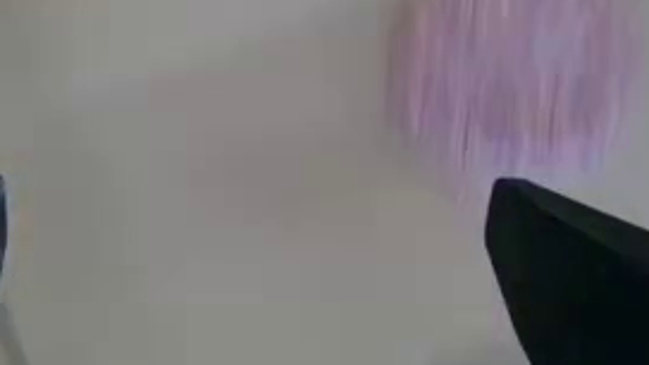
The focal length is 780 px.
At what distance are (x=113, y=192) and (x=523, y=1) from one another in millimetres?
143

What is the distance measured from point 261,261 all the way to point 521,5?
0.113 m

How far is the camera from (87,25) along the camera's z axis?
24.9 centimetres

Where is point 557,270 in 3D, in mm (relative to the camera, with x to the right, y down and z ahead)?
(26, 10, 98)

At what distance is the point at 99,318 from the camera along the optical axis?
0.257 m

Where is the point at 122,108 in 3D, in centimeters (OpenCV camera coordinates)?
(-6.7, -2.4, 25.1)

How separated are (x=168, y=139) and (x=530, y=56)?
0.379ft

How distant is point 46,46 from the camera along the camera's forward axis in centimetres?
25.0

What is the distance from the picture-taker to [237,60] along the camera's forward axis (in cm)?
24.9

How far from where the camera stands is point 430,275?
252 mm

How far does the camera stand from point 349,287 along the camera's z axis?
253 mm

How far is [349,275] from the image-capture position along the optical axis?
0.253 metres

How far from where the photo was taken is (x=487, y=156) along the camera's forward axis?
0.249 meters

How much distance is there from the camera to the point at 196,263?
0.834 ft

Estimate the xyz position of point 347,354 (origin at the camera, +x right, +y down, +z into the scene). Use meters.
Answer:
(0.006, 0.053, 0.255)

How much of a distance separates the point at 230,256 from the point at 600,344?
17.2 cm

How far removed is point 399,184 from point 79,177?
0.104 metres

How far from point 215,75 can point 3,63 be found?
0.246 ft
